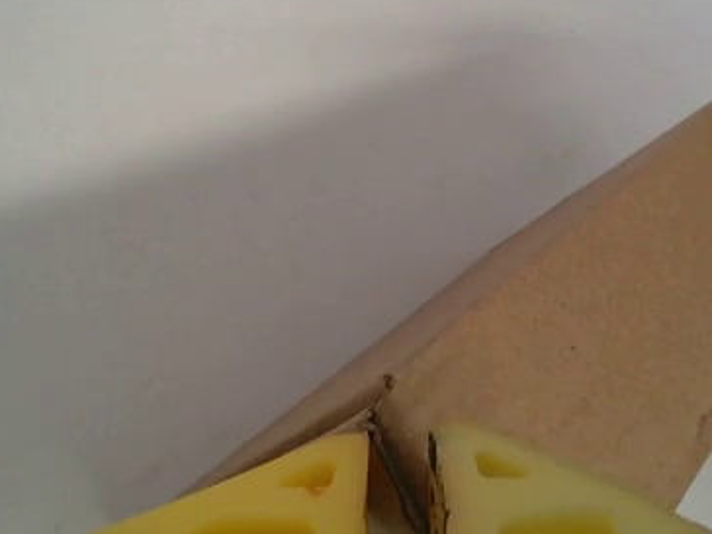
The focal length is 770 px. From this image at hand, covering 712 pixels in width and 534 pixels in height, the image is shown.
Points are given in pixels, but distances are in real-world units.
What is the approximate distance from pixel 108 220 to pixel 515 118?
6.08 inches

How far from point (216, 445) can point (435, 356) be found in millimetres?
85

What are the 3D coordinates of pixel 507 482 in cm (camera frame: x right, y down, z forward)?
(1.5, 2.1, 7.9)

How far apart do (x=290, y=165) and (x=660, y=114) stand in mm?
199

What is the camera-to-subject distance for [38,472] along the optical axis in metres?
0.156

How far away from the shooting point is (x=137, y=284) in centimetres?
17.9

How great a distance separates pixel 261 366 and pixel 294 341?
12mm

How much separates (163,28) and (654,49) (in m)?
0.246

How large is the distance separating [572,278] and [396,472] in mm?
47

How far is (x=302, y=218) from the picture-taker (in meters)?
0.209

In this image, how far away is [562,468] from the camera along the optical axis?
81 mm

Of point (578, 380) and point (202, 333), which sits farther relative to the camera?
point (202, 333)

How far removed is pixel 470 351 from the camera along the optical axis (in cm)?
11.2

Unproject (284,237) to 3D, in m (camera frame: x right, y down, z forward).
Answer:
(-0.019, -0.008, 0.204)

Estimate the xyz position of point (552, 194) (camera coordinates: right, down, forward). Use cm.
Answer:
(7.1, -2.6, 27.1)

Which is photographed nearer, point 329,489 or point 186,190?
point 329,489

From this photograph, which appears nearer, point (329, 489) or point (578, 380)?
point (329, 489)

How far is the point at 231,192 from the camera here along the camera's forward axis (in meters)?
0.200

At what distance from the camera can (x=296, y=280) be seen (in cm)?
20.2

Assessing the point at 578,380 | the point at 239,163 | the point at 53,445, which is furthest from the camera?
the point at 239,163

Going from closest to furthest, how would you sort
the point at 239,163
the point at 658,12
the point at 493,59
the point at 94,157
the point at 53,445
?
the point at 53,445 < the point at 94,157 < the point at 239,163 < the point at 493,59 < the point at 658,12

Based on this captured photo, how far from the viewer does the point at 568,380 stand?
4.59 inches

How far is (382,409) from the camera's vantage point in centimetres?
10.2
